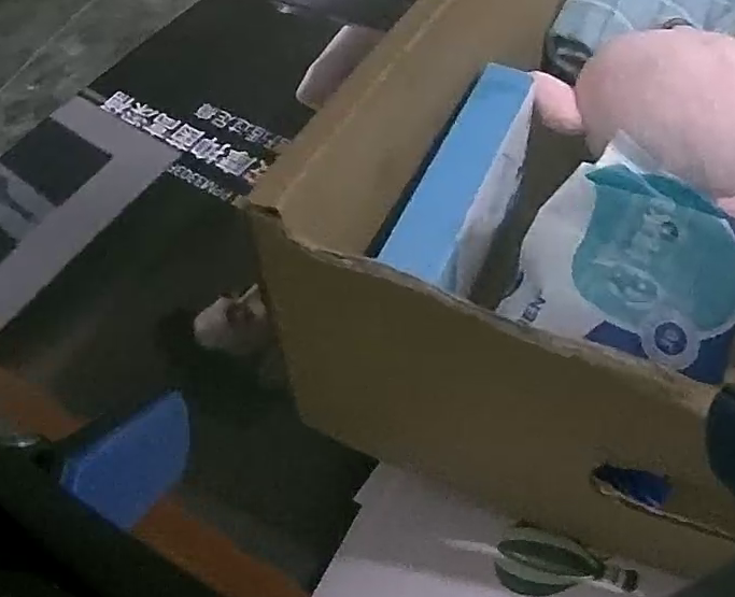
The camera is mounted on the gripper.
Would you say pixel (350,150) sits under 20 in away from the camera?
yes
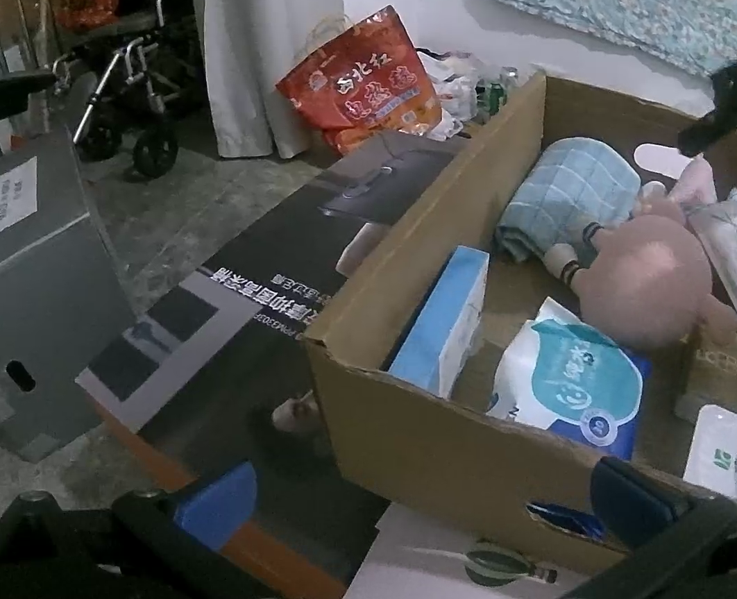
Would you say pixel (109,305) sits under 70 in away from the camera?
yes
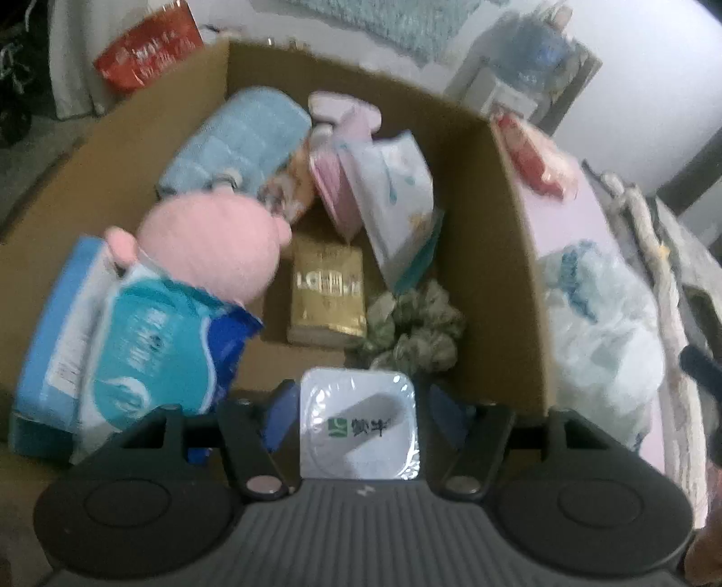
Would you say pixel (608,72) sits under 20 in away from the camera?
no
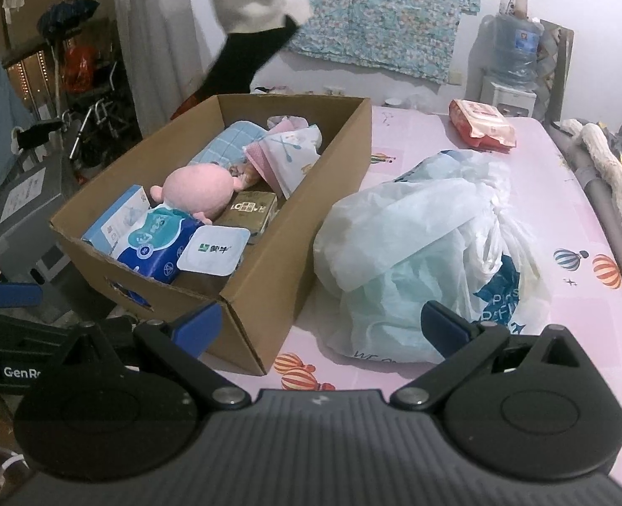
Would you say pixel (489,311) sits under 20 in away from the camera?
yes
